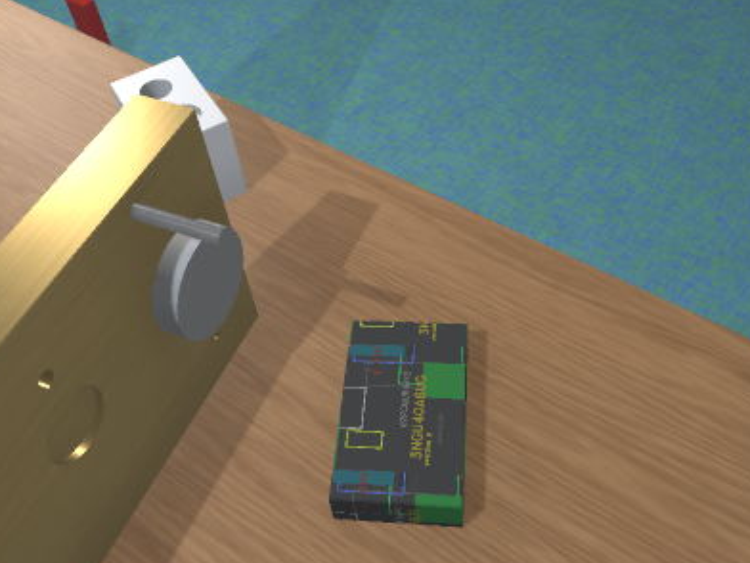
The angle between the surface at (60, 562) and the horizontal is 90°.
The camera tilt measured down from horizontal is 51°.
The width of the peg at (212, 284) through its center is 5.0cm.
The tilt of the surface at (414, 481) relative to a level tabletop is 0°.
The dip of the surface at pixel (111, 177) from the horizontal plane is 0°.
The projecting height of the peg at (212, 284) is 1.2cm.
